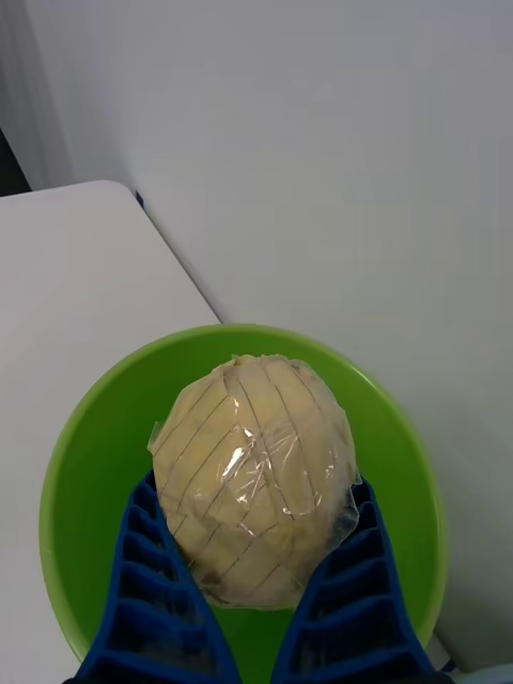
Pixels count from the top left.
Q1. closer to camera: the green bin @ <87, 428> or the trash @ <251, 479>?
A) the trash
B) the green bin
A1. A

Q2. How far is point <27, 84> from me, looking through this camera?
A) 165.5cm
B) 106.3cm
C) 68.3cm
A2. B

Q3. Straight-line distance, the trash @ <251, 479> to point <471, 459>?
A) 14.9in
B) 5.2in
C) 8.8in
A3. C

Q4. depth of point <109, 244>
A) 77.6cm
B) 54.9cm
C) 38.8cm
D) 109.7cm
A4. B

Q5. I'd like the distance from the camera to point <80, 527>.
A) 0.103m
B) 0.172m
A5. B

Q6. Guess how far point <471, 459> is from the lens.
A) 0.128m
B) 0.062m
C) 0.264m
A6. C

